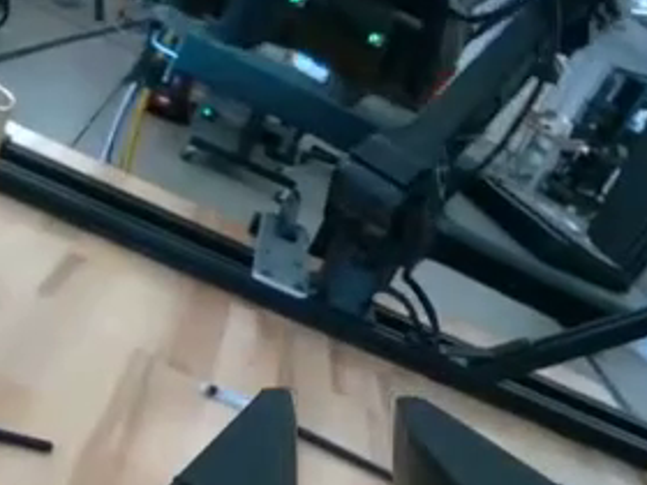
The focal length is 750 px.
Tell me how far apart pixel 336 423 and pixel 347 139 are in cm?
43.5

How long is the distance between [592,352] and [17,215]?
48.6 cm

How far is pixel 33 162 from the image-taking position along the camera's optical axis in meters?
0.636

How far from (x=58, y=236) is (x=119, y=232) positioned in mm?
52

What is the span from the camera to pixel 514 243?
39.43 inches

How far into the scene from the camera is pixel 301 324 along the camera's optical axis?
62.9cm

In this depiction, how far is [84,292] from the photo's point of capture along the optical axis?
1.673 ft

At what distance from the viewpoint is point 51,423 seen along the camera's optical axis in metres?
0.374

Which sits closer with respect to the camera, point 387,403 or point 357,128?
point 387,403

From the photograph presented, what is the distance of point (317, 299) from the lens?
0.633m

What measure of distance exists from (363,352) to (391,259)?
83 mm

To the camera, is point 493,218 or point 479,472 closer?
point 479,472

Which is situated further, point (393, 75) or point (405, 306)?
point (405, 306)

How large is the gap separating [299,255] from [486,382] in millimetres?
202

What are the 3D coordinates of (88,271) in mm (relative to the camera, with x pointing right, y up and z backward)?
(-173, -21, -541)

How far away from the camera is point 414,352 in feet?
2.111

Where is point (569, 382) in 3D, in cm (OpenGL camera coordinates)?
(25.0, -14.3, -76.6)

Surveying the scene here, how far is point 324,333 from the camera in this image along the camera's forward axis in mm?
634

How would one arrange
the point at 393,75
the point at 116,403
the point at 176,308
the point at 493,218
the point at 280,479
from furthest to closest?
the point at 493,218, the point at 176,308, the point at 393,75, the point at 116,403, the point at 280,479

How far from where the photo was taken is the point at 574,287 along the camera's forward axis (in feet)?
3.127

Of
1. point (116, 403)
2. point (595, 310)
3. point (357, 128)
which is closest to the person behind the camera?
point (116, 403)

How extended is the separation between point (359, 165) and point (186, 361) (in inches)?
8.65

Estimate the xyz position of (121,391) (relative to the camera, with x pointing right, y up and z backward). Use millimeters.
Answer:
(-118, -87, -427)
